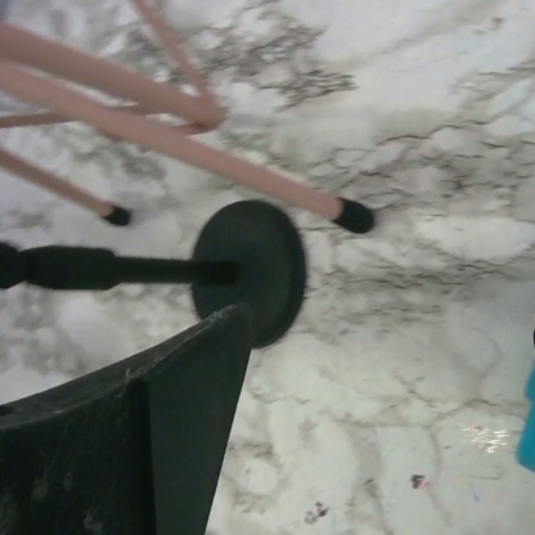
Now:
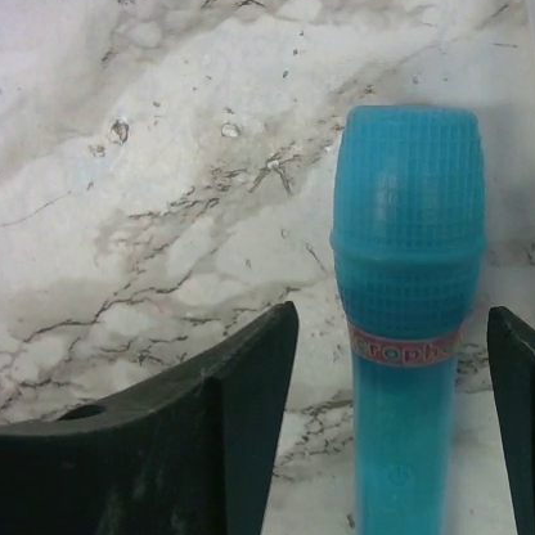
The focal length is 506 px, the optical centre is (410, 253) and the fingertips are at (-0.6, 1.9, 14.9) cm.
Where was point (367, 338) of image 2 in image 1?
out of view
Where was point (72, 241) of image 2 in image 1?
[438, 85]
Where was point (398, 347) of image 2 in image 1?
out of view
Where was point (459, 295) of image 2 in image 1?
out of view
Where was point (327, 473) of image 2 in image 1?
out of view
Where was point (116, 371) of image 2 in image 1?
[424, 172]
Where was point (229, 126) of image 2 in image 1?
out of view
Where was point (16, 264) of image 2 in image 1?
[396, 94]
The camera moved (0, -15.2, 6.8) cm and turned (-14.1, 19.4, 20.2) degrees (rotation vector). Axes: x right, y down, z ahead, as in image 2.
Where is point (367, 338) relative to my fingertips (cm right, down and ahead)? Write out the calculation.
Match in image 1: out of view, so can't triangulate
Depth by eye ≈ 14.2 cm
Right of the camera = (x - centre x) · depth / focal length = (367 - 410) · 14.2 / 506 = -1.2 cm
Down from the camera = (y - centre y) · depth / focal length = (338 - 253) · 14.2 / 506 = 2.4 cm
From the fingertips = (right, down, depth) - fingertips = (-1.2, 2.4, 14.2) - (-0.6, 1.9, 14.9) = (-0.6, 0.5, -0.7) cm
Would closing now pinch that exact spot? yes
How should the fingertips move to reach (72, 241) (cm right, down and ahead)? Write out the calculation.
Match in image 1: (438, 85)
Lens distortion: small
Corrected for the turn = (438, 85) rotated by (14.1, -19.4, -20.2) degrees = (159, -50)
Parallax in y = -50 - 241 = -291 px
Pixels from centre = -50 - 253 = -303 px
Depth = (focal length · move down - pixels from centre · move ahead) / parallax = (506 · (-15.2) - (-303) · 6.8) / (-291) = (-7691.2 - (-2060.4)) / (-291) = -5630.8 / (-291) = 19.3 cm
Right of the camera ≈ -13.1 cm
Down from the camera ≈ -0.5 cm
From the fingertips = (right, down, depth) - fingertips = (-13.1, -0.5, 19.3) - (-0.6, 1.9, 14.9) = (-12.5, -2.4, 4.4) cm
Would closing now pinch that exact spot? no
